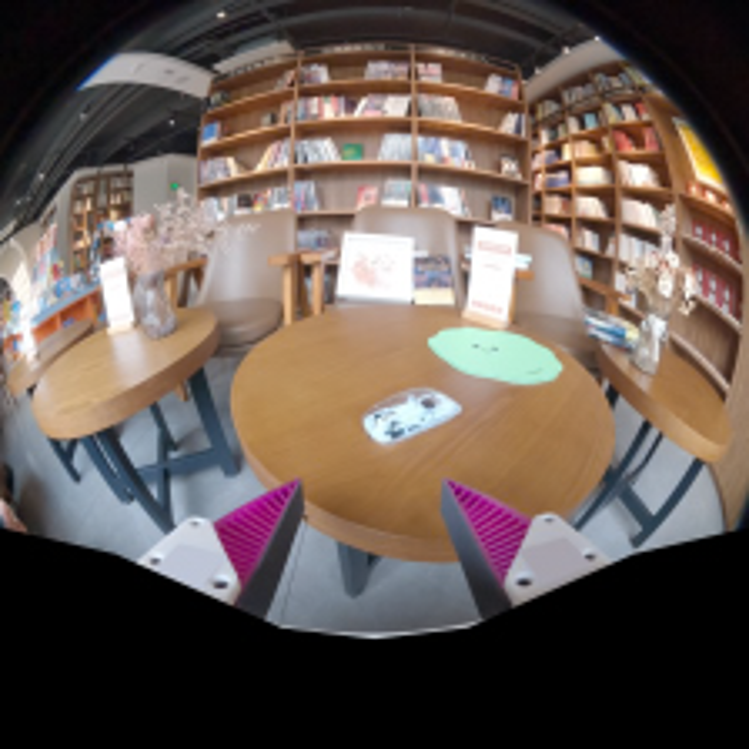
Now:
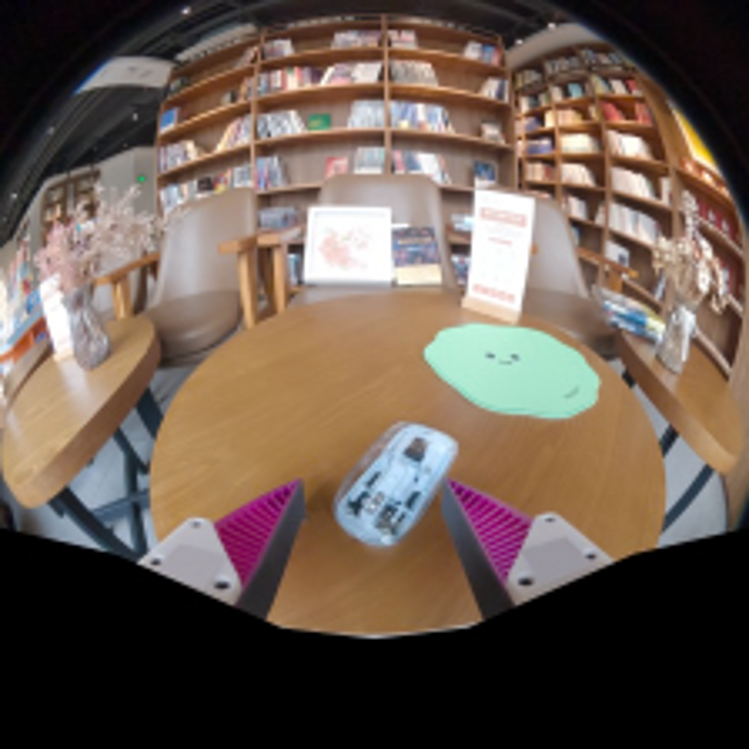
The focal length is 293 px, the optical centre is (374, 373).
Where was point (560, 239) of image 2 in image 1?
[562, 268]
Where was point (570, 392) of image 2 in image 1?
[533, 370]
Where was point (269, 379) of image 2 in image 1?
[319, 349]
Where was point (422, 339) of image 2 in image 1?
[428, 333]
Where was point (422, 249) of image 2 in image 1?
[439, 274]
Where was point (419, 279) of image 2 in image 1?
[434, 300]
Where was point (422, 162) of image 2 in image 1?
[445, 195]
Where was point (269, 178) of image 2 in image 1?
[305, 202]
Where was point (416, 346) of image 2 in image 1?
[423, 338]
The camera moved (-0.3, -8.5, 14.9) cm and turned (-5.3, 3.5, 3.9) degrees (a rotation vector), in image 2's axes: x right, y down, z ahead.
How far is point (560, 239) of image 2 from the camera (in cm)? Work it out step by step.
In image 1: (562, 268)
Lens distortion: too large to triangulate
Depth ≈ 98.3 cm
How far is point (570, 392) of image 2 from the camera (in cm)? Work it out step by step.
In image 1: (533, 370)
Lens distortion: too large to triangulate
Depth ≈ 30.0 cm
